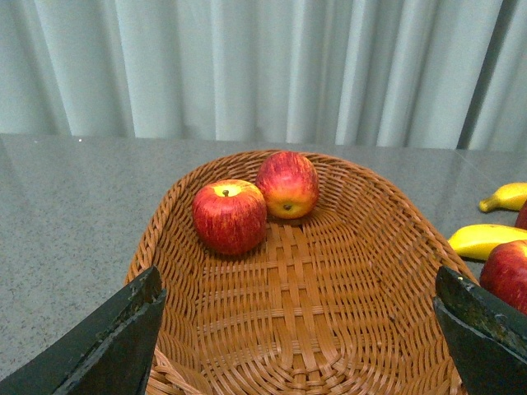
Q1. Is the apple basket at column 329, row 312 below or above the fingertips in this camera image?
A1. In the camera image, the apple basket at column 329, row 312 is below the fingertips.

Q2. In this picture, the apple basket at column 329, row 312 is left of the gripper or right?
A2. Going by the photo, right.

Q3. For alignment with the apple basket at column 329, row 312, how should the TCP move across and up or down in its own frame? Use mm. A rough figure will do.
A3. Shift 45 millimetres right and 141 millimetres down.

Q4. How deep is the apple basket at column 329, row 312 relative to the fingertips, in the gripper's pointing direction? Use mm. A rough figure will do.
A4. 108 millimetres in the pointing direction.

